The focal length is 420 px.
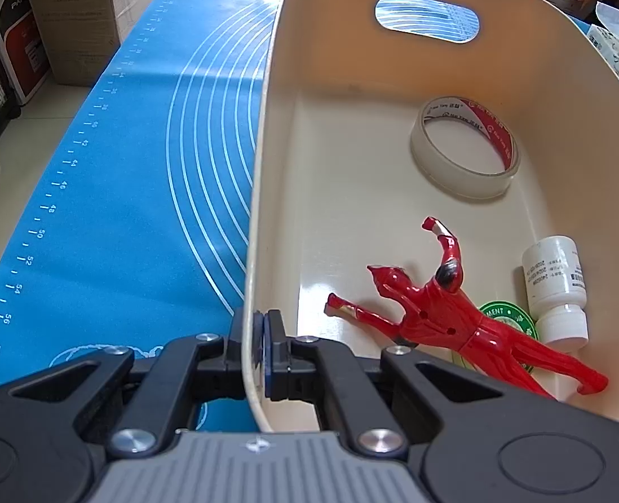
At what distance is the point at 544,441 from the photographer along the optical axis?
0.190 feet

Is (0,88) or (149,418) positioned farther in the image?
(0,88)

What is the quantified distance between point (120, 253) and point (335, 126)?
6.65 inches

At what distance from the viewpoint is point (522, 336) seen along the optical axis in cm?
18.2

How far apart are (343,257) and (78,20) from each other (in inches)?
35.80

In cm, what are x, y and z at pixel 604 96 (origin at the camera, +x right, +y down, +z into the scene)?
(18.5, -8.8, 19.8)

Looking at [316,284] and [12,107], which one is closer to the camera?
[316,284]

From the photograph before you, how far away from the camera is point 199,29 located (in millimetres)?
342

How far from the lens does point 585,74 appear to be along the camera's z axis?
0.212 m

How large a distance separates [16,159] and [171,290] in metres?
0.858

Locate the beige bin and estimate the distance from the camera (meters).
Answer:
(540, 36), 0.243 meters

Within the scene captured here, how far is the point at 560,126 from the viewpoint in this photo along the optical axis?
24.6 centimetres

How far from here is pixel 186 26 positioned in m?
0.344

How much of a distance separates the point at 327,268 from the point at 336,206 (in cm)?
4.3

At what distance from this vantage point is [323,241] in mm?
240

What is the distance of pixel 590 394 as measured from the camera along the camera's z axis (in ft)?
0.606

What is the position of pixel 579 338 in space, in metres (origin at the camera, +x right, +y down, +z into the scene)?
(0.151, 0.050, 0.194)

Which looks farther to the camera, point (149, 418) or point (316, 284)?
point (316, 284)
